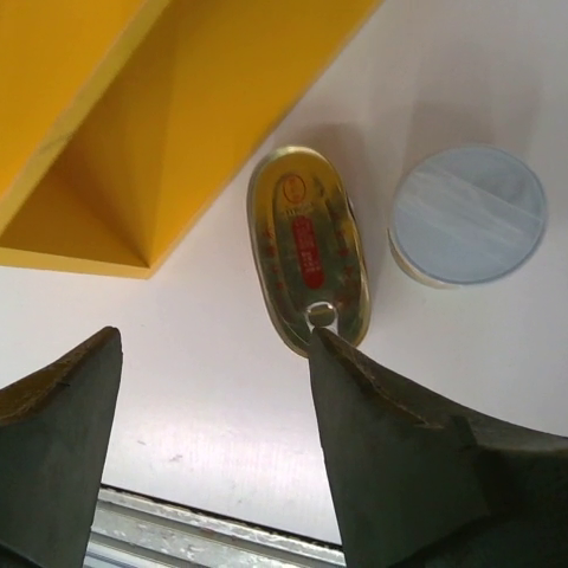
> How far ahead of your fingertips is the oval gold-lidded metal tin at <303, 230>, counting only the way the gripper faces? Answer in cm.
14.4 centimetres.
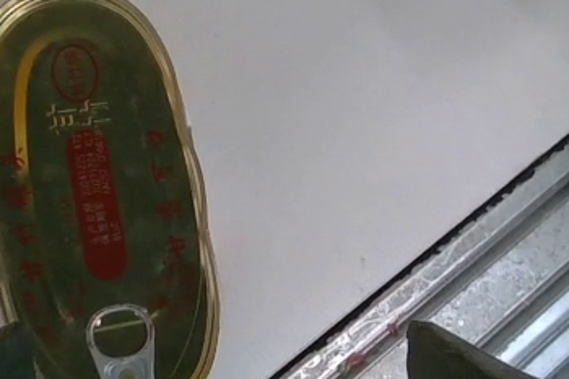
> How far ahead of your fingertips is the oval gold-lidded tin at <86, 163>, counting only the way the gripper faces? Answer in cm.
7.7 centimetres.
